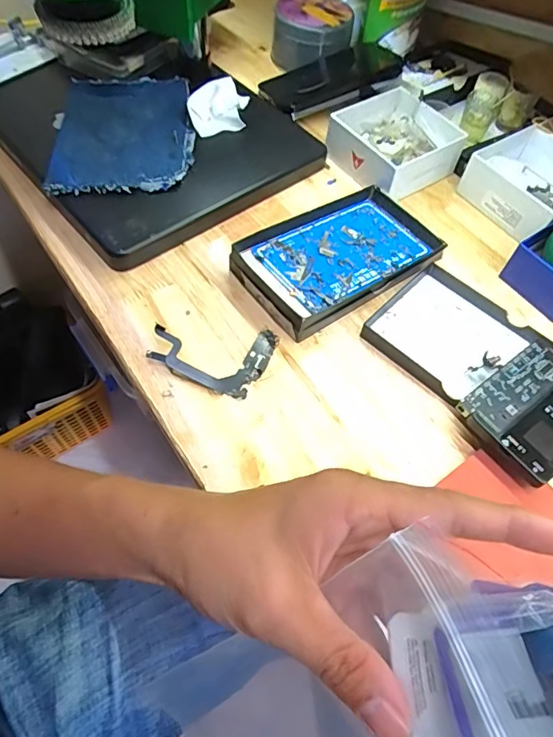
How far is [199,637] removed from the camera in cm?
38.4

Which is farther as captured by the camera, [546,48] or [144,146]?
[546,48]

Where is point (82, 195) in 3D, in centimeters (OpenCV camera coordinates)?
(-17.2, -15.3, 43.5)

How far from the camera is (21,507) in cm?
24.3

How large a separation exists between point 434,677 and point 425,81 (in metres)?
0.616

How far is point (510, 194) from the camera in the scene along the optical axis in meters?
0.462

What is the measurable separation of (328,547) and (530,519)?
0.077 metres

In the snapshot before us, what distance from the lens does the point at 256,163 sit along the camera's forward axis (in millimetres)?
474

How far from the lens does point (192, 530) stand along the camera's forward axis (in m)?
0.205

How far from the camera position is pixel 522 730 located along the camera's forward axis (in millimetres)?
152

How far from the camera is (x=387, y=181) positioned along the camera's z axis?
471 millimetres

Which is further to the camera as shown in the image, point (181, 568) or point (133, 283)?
point (133, 283)

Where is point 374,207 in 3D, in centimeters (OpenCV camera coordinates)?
(9.4, -15.5, 47.2)

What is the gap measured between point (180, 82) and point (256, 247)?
0.731 feet

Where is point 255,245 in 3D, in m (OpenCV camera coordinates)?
(-0.018, -0.106, 0.424)

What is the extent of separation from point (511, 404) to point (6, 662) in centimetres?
42.1

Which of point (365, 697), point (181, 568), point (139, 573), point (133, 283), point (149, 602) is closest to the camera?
point (365, 697)

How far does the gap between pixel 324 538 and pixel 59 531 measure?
136mm

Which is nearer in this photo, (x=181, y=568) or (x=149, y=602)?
(x=181, y=568)

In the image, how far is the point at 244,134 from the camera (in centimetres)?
50.0

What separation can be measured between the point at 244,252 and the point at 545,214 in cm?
28.1

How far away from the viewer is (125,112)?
48.2cm

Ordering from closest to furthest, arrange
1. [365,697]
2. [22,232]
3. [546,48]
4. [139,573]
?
[365,697]
[139,573]
[546,48]
[22,232]
